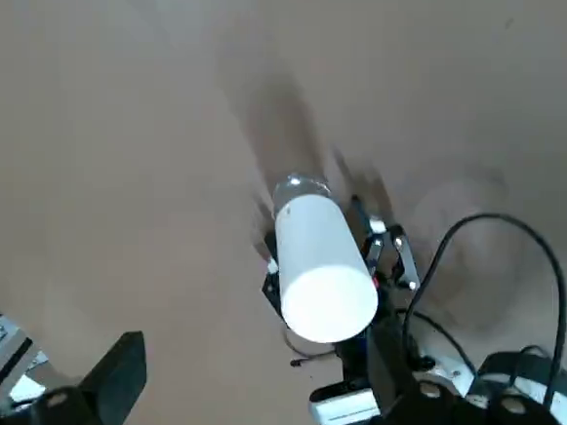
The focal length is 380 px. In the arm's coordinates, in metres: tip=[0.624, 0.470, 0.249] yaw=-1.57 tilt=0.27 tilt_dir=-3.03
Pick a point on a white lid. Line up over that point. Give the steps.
White lid: pixel (323, 271)
Going straight down, the gripper lands at: (264, 165)
Error right in the image ≈ 0.035 m
Error up in the image ≈ -0.013 m
Image right, in the arm's axes = (cos(yaw), sin(yaw)) = (cos(-1.57), sin(-1.57)) = (0.001, -1.000)
Image up, in the arm's axes = (-sin(yaw), cos(yaw)) = (1.000, 0.001)
Move = error right * image right + error up * image up = 0.035 * (0.001, -1.000) + (-0.013) * (1.000, 0.001) = (-0.013, -0.035) m
New position = tip + move = (0.624, 0.470) + (-0.013, -0.035) = (0.611, 0.435) m
Distance to move = sqrt((-0.013)^2 + (-0.035)^2) = 0.037 m
Lined up already (within 0.02 m)? 0.037 >= 0.02, so no
